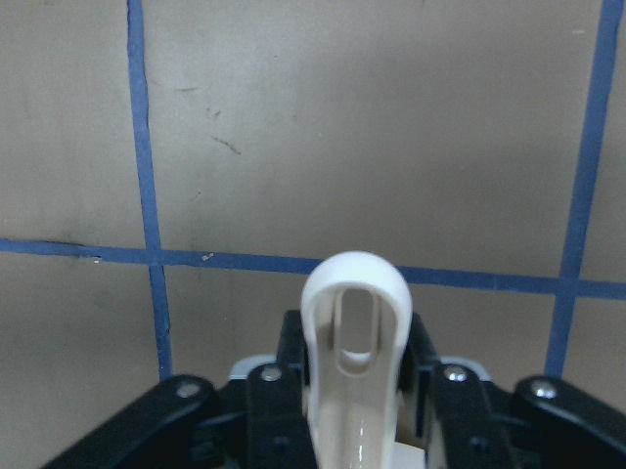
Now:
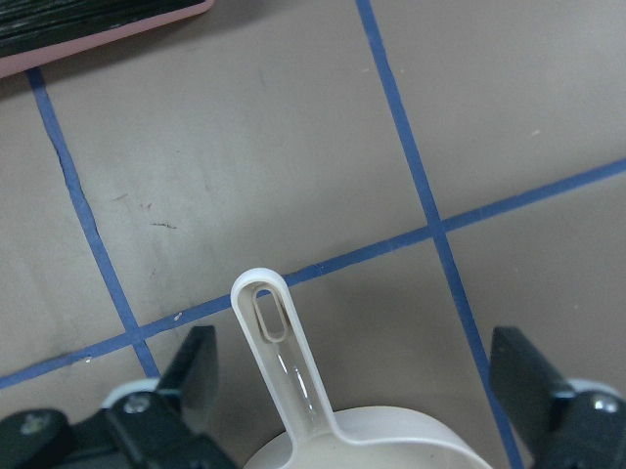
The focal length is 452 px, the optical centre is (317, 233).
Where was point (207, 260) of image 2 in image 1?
[263, 207]
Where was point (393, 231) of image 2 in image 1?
[508, 266]
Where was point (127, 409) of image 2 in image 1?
on the gripper
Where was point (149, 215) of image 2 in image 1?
[213, 125]
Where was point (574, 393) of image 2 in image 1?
on the gripper
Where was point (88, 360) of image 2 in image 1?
[97, 261]
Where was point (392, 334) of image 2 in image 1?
hidden
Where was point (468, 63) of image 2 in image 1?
out of view
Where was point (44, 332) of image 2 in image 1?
[59, 212]
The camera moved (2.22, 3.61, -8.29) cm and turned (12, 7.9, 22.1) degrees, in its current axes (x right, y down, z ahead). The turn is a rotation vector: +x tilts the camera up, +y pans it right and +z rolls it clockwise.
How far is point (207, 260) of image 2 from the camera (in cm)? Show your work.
Same point in image 1: (263, 207)
Lens distortion: small
With the camera's turn undone = (263, 207) rotated by (-12, -7.9, -22.1) degrees = (211, 336)
Shift in y = 336 - 260 = 76 px
Pixels from centre = 336 - 233 = 103 px
Depth = (focal length · move down - pixels from centre · move ahead) / shift = (452 · 3.61 - 103 · (-8.29)) / 76 = (1631.72 - (-853.87)) / 76 = 2485.59 / 76 = 32.7 cm
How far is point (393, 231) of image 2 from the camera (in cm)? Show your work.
Same point in image 1: (508, 266)
Lens distortion: small
With the camera's turn undone = (508, 266) rotated by (-12, -7.9, -22.1) degrees = (459, 296)
Shift in x = 459 - 393 = 66 px
Pixels from centre = 459 - 317 = 142 px
Depth = (focal length · move right - pixels from centre · move ahead) / shift = (452 · 2.22 - 142 · (-8.29)) / 66 = (1003.44 - (-1177.18)) / 66 = 2180.62 / 66 = 33.0 cm
